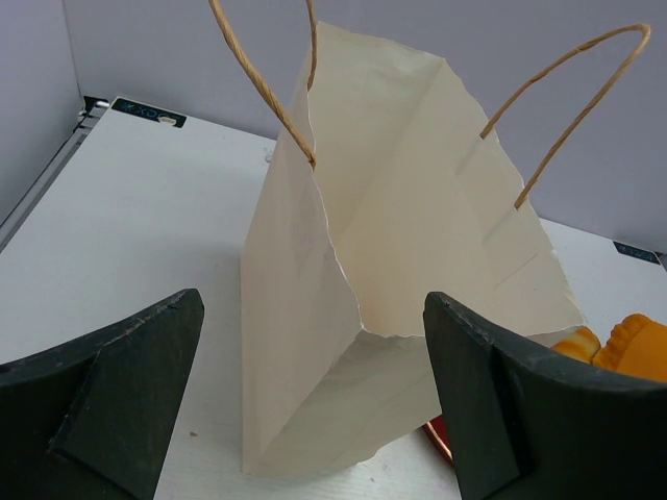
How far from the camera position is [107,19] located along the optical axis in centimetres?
56.1

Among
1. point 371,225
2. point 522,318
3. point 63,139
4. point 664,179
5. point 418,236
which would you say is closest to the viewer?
point 522,318

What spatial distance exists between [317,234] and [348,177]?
0.801ft

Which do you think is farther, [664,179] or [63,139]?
[664,179]

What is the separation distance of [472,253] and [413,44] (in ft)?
1.337

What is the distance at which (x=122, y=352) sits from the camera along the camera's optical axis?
0.091 meters

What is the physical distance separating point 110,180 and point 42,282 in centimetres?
17.2

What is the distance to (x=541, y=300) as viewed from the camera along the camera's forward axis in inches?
9.10

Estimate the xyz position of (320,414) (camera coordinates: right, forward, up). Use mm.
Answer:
(-3, 256, -100)

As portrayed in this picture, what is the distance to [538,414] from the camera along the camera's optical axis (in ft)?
0.231

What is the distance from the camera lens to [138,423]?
0.099 m

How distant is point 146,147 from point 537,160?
2.114 feet

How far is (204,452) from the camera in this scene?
389 millimetres

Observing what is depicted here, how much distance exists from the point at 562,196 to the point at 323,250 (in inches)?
28.73

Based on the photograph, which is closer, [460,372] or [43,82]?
[460,372]

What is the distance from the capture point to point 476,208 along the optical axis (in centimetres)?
29.2

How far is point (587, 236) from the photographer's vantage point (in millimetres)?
822

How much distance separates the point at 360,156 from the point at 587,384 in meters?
0.377

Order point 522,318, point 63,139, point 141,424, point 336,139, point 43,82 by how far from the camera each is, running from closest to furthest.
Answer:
point 141,424 → point 522,318 → point 336,139 → point 43,82 → point 63,139

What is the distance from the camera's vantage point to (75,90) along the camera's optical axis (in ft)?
2.052

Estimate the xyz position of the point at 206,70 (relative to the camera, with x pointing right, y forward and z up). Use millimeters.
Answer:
(-181, 620, 280)

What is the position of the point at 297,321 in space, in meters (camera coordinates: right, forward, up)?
(-0.017, 0.248, -0.041)

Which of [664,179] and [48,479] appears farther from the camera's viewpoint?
[664,179]

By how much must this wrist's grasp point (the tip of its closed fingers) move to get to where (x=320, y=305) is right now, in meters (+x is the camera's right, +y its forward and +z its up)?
(0.003, 0.061, -0.010)

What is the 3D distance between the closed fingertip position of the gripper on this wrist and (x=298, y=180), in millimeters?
116

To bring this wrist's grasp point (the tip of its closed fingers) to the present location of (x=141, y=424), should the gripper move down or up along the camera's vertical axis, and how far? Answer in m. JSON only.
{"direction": "down", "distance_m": 0.026}

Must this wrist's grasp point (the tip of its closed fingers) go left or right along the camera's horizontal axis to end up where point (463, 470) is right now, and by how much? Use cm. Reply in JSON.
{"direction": "right", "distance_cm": 4.2}
